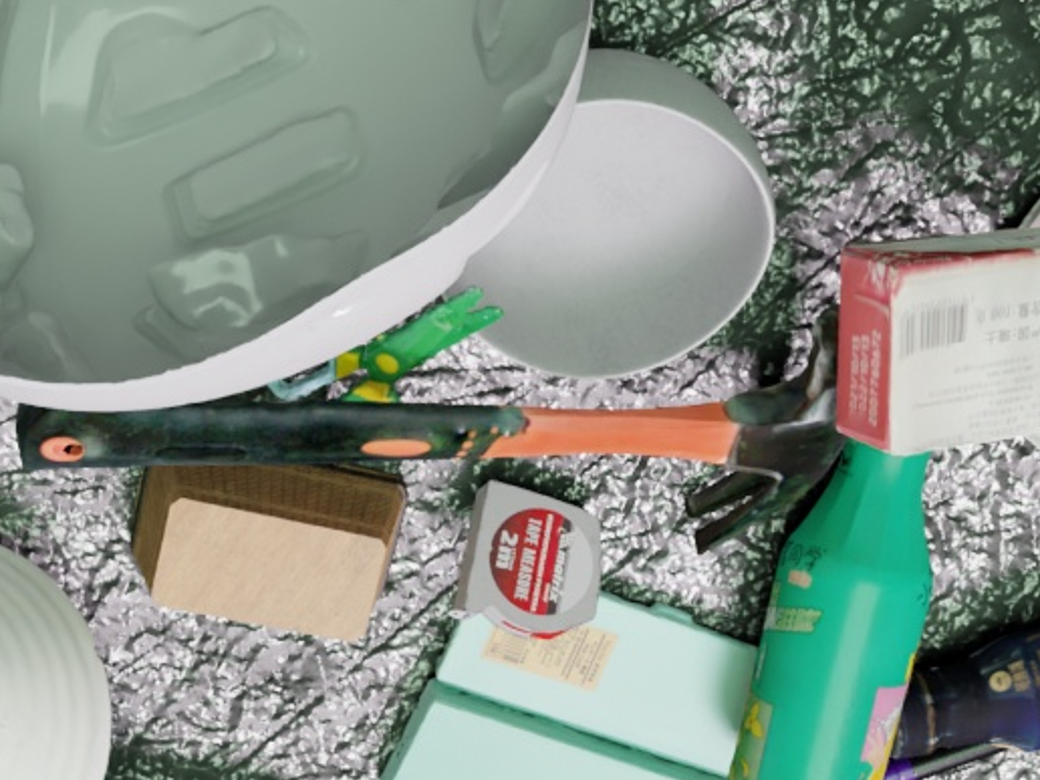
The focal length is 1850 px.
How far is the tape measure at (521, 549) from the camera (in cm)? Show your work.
Opposite edges: (548, 496), (518, 631)
Physical span ≈ 6.0 cm
Apparent span = √((548 - 518)² + (631 - 496)²) = 138 px
Depth = focal length × physical span / apparent span = 1850 × 6.0 / 138 = 80.4 cm
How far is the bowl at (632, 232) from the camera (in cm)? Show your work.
Opposite edges: (706, 85), (537, 371)
Physical span ≈ 13.0 cm
Apparent span = √((706 - 537)² + (371 - 85)²) = 332 px
Depth = focal length × physical span / apparent span = 1850 × 13.0 / 332 = 72.4 cm
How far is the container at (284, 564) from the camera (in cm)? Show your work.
Opposite edges: (133, 519), (389, 561)
Physical span ≈ 10.9 cm
Apparent span = √((389 - 133)² + (561 - 519)²) = 259 px
Depth = focal length × physical span / apparent span = 1850 × 10.9 / 259 = 77.9 cm
